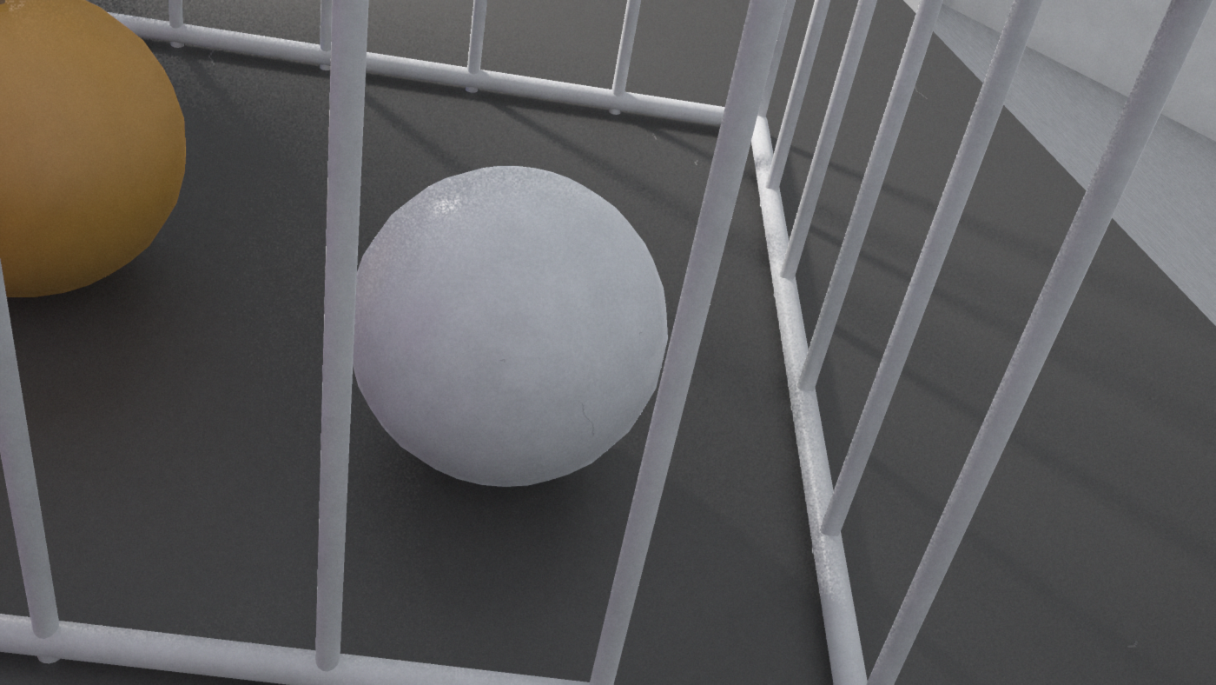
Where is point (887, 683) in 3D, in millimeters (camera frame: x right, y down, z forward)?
(47, 57, 209)

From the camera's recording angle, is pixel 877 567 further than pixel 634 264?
Yes

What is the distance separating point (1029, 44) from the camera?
310.8cm

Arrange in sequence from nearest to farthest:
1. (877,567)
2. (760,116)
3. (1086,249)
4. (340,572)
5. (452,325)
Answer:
(1086,249), (340,572), (452,325), (877,567), (760,116)

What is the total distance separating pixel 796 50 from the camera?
18.44 inches

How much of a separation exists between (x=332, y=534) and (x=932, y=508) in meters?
0.143

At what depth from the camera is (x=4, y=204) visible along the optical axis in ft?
0.813

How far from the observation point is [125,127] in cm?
25.9

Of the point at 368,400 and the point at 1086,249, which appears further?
the point at 368,400

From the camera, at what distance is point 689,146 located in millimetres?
394

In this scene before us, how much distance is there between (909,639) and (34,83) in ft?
0.640

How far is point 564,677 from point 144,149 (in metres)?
0.141

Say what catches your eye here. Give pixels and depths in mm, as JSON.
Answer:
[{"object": "ball", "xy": [508, 326], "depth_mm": 220}]

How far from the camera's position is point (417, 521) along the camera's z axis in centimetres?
24.9

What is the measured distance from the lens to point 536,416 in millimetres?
225

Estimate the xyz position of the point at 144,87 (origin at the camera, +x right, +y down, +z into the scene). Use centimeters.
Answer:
(-9.8, -5.4, 26.6)

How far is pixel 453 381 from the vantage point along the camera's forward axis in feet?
0.729

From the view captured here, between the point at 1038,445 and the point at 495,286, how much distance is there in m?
0.151
